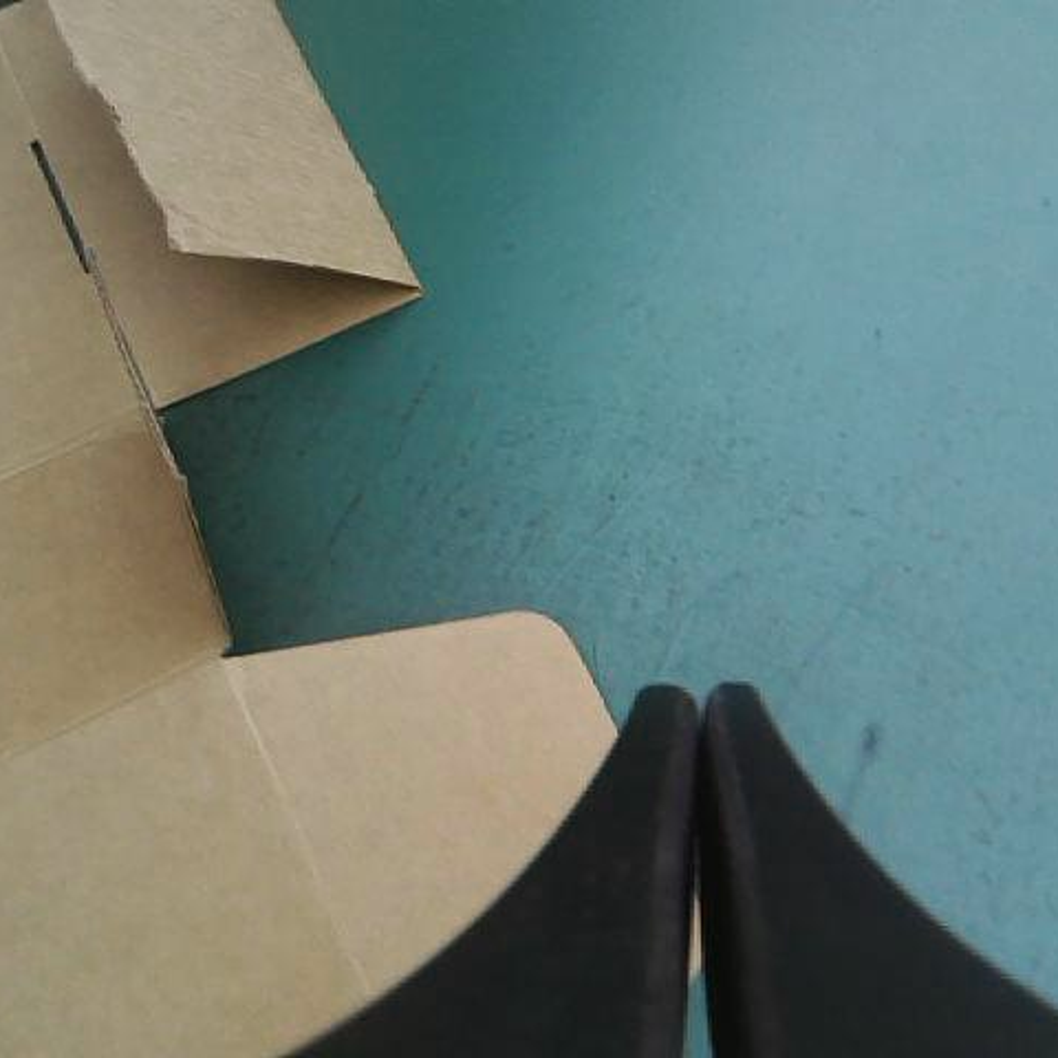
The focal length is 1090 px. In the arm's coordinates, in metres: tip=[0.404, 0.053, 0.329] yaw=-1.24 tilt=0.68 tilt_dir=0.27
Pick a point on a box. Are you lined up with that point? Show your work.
Box: pixel (113, 554)
Where the gripper would land if lowered straight down: (636, 810)
Offset right in the image ≈ -0.180 m
Offset up in the image ≈ 0.080 m
Image right, in the arm's axes = (cos(yaw), sin(yaw)) = (cos(-1.24), sin(-1.24)) = (0.325, -0.946)
Image up, in the arm's axes = (-sin(yaw), cos(yaw)) = (0.946, 0.325)
Move = offset right × image right + offset up × image up = -0.180 × (0.325, -0.946) + 0.080 × (0.946, 0.325) = (0.017, 0.196) m
New position = tip + move = (0.404, 0.053) + (0.017, 0.196) = (0.421, 0.249) m
Length of the move = √(0.017² + 0.196²) = 0.197 m
Lined up (within 0.02 m)? 0.197 ≥ 0.02, so no
